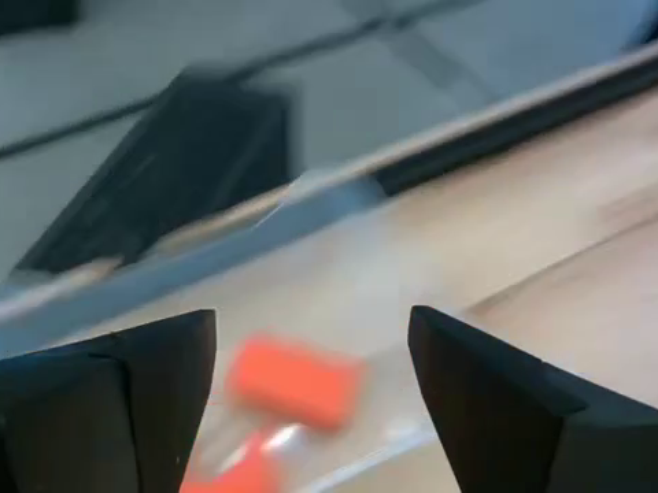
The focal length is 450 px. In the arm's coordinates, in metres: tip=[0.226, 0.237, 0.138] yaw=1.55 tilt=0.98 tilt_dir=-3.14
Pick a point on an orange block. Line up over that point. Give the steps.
Orange block: at (295, 381)
Where the gripper would land: (304, 453)
Offset right in the picture ≈ -0.004 m
Offset up in the picture ≈ 0.027 m
Picture right, in the arm's axes = (cos(yaw), sin(yaw)) = (cos(1.55), sin(1.55)) = (0.021, 1.000)
Picture up, in the arm's axes = (-sin(yaw), cos(yaw)) = (-1.000, 0.021)
Move = offset right × picture right + offset up × picture up = -0.004 × (0.021, 1.000) + 0.027 × (-1.000, 0.021) = (-0.027, -0.003) m
Target = tip + move = (0.226, 0.237) + (-0.027, -0.003) = (0.199, 0.234) m
Distance to move = √((-0.027)² + (-0.003)²) = 0.027 m
Lined up already (within 0.02 m)? 0.027 ≥ 0.02, so no
